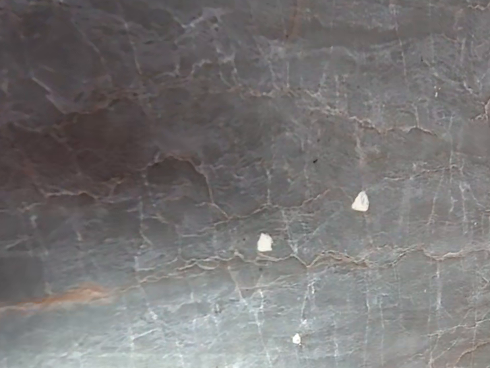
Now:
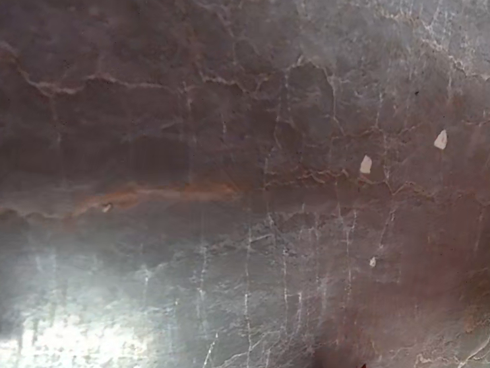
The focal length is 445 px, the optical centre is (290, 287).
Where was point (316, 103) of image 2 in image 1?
[187, 194]
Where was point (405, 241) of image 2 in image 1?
[337, 311]
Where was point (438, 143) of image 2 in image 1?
[358, 206]
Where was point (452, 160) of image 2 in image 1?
[381, 220]
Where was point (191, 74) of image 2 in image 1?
[31, 193]
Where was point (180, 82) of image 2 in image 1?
[19, 203]
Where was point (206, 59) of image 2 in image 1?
[46, 177]
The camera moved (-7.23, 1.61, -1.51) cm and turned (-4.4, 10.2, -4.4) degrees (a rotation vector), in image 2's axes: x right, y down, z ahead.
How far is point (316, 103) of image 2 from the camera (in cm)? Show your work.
Match in image 1: (187, 194)
Lens distortion: small, but non-square pixels can throw off triangulation
Depth by eye: about 16.5 cm
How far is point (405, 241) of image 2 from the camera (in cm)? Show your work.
Match in image 1: (337, 311)
Lens distortion: small
With the camera's turn undone = (337, 311) rotated by (4.4, -10.2, 4.4) degrees = (257, 277)
Shift in x = 257 - 405 = -148 px
Pixels from centre = 257 - 290 = -33 px
Depth = (focal length * move right - pixels from centre * move ahead) / shift = (445 * (-7.23) - (-33) * (-1.51)) / (-148) = (-3217.35 - 49.83) / (-148) = -3267.18 / (-148) = 22.1 cm
